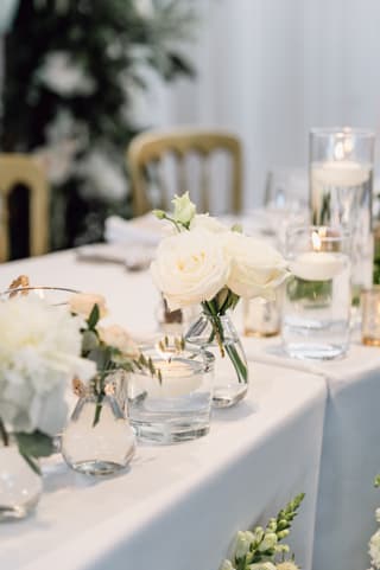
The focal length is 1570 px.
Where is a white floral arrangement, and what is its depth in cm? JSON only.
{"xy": [213, 268], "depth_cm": 157.9}
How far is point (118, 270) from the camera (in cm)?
247.1
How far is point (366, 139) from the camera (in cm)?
213.5
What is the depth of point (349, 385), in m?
1.803
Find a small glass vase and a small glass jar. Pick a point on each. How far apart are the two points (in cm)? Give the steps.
Small glass vase: at (223, 354), depth ≈ 168.9 cm
Small glass jar: at (171, 395), depth ≈ 158.2 cm
Offset across the image ≈ 6.5 cm
Depth offset = 168.9 − 158.2 = 10.7 cm
Distance = √(offset across the image² + depth offset²) = √(6.5² + 10.7²) = 12.5 cm
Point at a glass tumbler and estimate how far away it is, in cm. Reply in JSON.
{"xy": [317, 293], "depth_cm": 186.1}
